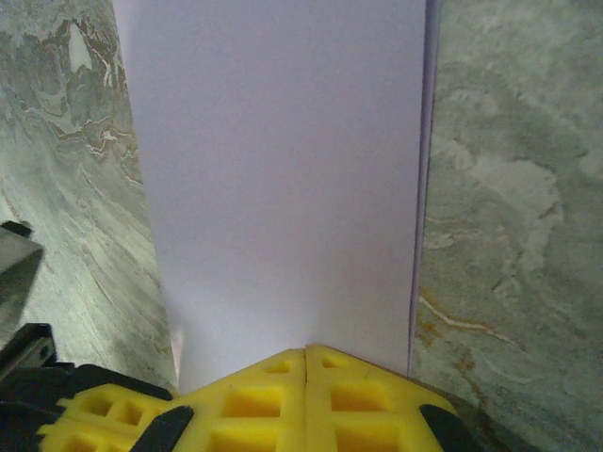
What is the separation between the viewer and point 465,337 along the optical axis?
0.066 metres

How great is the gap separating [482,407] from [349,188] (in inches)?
1.89

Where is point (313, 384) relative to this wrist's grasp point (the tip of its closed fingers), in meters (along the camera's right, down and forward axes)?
(0.001, -0.005, -0.022)

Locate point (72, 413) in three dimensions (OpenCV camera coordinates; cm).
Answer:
(-7.9, 6.4, 12.4)

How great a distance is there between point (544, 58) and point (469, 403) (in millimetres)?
59

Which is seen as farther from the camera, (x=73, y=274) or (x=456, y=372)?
(x=73, y=274)

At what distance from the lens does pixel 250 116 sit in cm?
9.0

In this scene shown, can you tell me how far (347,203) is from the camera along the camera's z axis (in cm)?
7.7

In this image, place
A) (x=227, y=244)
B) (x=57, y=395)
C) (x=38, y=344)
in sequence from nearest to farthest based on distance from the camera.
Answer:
1. (x=227, y=244)
2. (x=57, y=395)
3. (x=38, y=344)

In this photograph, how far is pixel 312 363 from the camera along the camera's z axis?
0.080 meters

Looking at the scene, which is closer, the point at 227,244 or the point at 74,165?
the point at 227,244

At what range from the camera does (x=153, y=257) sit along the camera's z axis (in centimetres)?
14.2

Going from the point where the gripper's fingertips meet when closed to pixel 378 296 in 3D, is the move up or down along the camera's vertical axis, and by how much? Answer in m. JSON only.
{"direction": "up", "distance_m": 0.021}

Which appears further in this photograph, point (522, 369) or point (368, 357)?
point (368, 357)

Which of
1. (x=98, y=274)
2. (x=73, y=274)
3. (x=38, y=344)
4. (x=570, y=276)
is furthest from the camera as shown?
(x=73, y=274)

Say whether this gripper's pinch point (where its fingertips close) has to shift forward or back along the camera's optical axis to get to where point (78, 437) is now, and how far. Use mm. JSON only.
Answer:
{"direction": "forward", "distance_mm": 24}

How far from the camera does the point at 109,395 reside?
0.456 feet

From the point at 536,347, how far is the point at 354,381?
0.106 feet

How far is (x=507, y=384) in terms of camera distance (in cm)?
6.3

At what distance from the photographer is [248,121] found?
0.091 metres

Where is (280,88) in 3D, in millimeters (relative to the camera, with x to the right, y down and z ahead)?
(-5, -30, 81)

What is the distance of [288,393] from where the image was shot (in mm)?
68

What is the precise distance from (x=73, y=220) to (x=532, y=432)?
21.3 cm

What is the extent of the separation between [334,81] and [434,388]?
64 millimetres

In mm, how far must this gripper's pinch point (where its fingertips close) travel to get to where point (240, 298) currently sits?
29

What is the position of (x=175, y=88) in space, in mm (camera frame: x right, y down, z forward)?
(-37, -41, 108)

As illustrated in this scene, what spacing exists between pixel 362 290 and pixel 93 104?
0.135 metres
